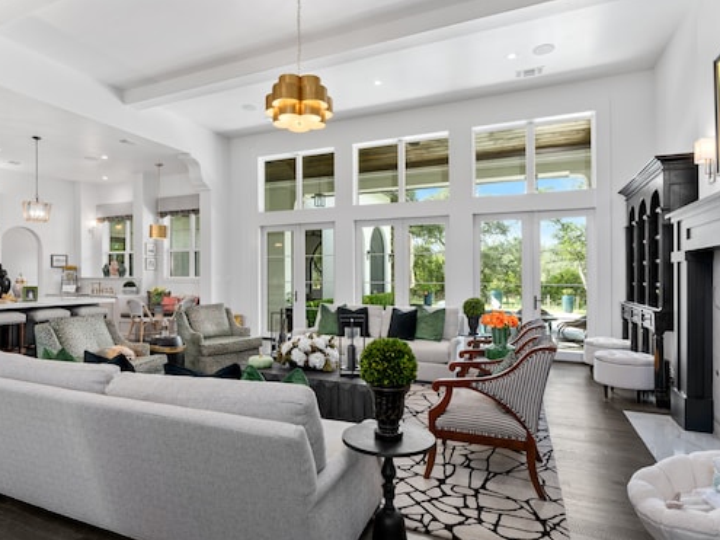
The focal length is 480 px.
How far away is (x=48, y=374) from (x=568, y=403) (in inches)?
171

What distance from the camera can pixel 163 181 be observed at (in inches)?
385

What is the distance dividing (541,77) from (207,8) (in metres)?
4.18

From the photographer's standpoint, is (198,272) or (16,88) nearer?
(16,88)

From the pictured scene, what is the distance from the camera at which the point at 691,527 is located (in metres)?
1.96

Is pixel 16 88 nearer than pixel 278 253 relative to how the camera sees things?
Yes

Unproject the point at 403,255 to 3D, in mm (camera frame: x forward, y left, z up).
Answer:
(7508, -664, 221)

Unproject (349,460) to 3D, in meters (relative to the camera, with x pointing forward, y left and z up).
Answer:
(1.99, 0.05, -0.80)

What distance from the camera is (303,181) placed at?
8334 mm

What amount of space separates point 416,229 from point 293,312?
264 cm

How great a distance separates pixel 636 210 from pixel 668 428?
2.67 metres

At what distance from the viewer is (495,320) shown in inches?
166

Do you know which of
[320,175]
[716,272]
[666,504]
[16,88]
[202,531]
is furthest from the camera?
[320,175]

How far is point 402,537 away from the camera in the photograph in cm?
192

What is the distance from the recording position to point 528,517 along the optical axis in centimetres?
248

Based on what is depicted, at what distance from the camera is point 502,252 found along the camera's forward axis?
6997mm

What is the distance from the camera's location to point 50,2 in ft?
12.5

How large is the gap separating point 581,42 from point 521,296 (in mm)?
3193

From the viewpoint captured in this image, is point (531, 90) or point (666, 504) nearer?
point (666, 504)

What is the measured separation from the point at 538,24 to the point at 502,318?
295 centimetres

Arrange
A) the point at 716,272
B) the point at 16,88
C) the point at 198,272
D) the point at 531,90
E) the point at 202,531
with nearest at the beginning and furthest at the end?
the point at 202,531 < the point at 716,272 < the point at 16,88 < the point at 531,90 < the point at 198,272

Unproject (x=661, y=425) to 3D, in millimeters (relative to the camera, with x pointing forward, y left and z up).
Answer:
(4062, -2460, -1282)

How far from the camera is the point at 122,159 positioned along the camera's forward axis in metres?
8.13
